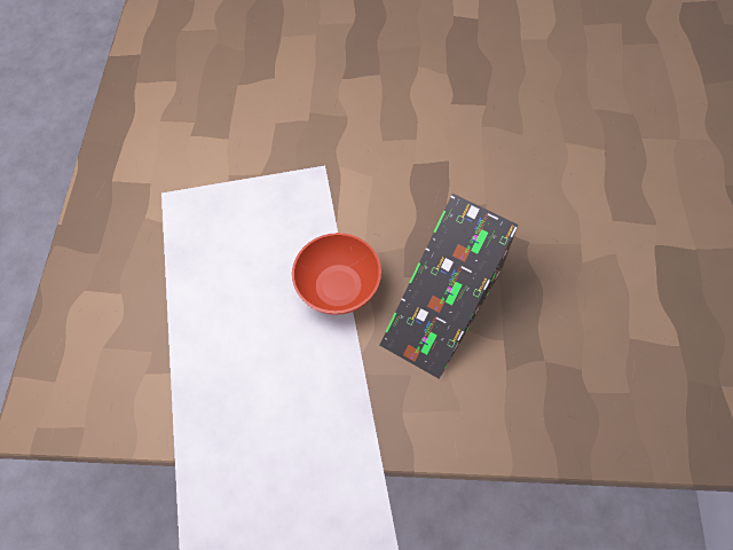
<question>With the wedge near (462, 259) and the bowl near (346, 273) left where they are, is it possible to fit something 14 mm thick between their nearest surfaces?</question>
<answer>yes</answer>
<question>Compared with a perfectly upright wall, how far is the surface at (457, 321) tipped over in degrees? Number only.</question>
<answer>55</answer>
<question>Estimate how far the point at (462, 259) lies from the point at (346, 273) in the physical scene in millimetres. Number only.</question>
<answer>156</answer>
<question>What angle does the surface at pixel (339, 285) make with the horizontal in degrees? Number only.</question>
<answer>0</answer>
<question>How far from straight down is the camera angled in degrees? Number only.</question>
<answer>26</answer>
